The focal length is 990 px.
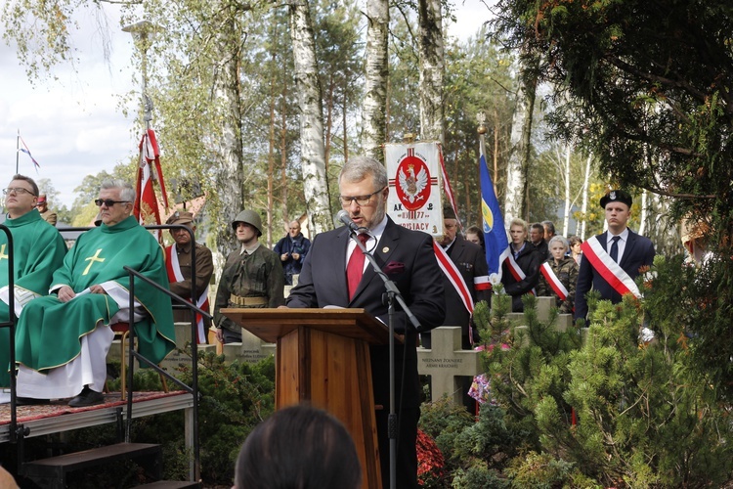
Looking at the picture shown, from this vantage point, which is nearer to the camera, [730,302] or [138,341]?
[730,302]

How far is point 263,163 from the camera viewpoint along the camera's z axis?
48.6 meters

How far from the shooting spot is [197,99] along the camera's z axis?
1870cm

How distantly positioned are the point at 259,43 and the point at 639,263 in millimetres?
38239

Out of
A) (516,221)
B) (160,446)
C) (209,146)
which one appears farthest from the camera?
(209,146)

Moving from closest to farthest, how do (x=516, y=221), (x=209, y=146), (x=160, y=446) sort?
(x=160, y=446) → (x=516, y=221) → (x=209, y=146)

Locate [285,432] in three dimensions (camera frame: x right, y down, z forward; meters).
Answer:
(-0.15, 0.35, 1.83)

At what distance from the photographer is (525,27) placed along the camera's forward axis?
16.1ft

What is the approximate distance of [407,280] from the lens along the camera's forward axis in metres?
5.10

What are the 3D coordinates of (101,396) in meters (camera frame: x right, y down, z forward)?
(-1.81, 1.04, 6.73)

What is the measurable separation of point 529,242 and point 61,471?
26.8ft

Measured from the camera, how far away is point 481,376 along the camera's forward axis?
8.13 meters

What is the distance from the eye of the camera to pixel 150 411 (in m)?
6.90

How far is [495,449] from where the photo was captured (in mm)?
7000

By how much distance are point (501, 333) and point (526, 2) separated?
121 inches

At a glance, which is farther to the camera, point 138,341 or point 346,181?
point 138,341

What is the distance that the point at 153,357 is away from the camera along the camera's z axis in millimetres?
7133

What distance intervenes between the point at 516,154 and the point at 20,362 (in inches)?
621

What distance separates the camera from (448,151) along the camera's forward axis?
56625 millimetres

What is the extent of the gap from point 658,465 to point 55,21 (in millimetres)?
15380

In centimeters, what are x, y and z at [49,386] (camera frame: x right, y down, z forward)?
(-213, 96, 665)

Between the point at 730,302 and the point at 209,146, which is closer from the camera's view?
the point at 730,302

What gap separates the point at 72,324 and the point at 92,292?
0.90 feet
